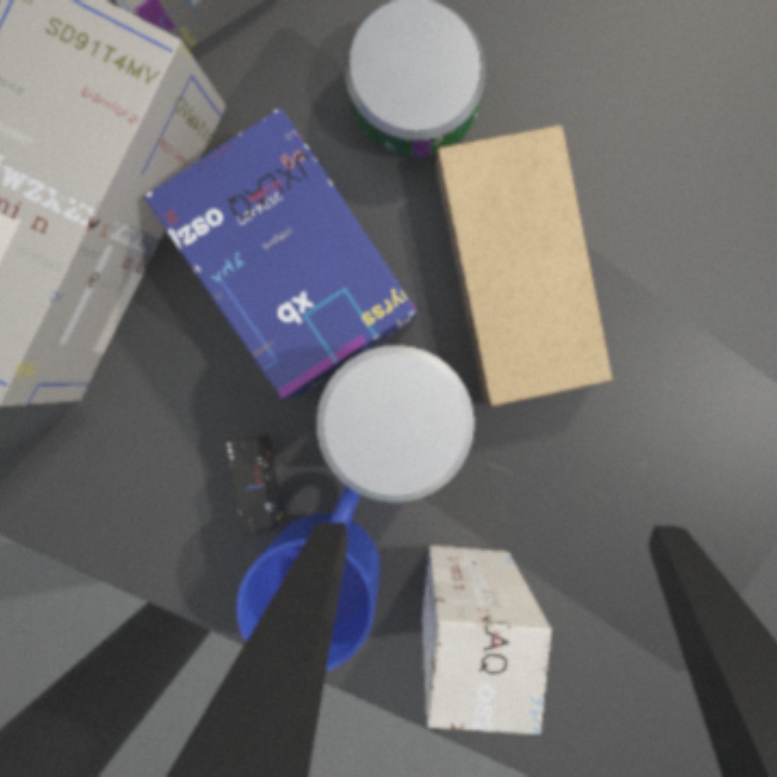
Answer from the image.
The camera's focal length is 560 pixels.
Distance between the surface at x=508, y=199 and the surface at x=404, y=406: 15.8 centimetres
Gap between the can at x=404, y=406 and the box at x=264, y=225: 0.7 centimetres
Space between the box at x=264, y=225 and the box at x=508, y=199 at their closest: 3.3 centimetres
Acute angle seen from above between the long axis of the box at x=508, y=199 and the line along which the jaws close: 78°
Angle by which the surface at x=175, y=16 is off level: 90°
